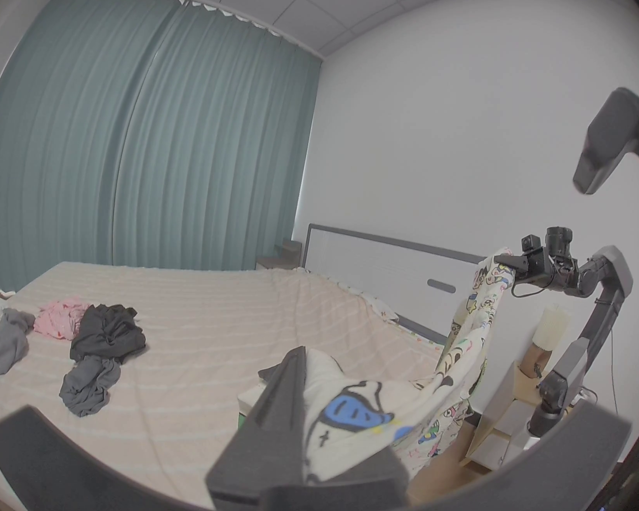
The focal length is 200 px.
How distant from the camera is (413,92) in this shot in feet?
3.461

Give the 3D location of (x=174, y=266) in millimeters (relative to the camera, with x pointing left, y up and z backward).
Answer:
(1240, -106, -1474)

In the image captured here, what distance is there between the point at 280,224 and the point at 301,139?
938 millimetres

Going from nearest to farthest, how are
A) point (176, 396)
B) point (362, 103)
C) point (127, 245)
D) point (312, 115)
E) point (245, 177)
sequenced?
point (176, 396), point (127, 245), point (362, 103), point (245, 177), point (312, 115)

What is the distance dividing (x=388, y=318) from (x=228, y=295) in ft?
2.951

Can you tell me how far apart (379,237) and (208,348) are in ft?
3.626

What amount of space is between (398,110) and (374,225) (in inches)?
33.08

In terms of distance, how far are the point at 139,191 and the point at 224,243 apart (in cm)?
85.8

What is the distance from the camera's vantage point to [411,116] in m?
1.089

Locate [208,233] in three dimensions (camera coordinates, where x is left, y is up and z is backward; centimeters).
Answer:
(98.0, 18.5, -161.1)

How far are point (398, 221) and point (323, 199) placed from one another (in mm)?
789

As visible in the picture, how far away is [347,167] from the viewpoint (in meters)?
1.548

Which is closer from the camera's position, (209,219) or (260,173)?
(209,219)

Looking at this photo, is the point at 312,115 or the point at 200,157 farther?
the point at 312,115

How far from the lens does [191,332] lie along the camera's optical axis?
0.642 m

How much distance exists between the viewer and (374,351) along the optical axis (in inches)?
28.73

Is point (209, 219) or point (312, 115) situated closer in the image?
point (209, 219)

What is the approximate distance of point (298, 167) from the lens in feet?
6.599

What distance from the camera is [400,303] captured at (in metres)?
1.121

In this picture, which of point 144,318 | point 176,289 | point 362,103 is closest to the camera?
point 144,318

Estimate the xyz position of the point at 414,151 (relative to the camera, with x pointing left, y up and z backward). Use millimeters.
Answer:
(-595, 632, -1089)

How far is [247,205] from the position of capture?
5.853 feet

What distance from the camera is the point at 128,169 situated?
1.054 metres
